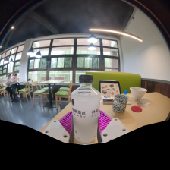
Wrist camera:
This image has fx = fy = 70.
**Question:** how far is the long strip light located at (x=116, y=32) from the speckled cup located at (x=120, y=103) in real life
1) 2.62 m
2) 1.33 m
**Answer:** 2)

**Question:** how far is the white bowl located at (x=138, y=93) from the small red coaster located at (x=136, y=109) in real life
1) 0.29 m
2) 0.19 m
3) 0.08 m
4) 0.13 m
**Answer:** 2)

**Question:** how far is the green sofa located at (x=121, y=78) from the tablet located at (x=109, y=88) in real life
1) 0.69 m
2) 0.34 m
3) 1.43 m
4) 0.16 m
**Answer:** 1)

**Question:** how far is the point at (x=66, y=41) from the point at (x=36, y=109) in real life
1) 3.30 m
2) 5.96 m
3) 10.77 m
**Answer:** 1)

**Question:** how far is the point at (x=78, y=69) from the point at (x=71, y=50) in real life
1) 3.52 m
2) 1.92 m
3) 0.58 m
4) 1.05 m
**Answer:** 4)

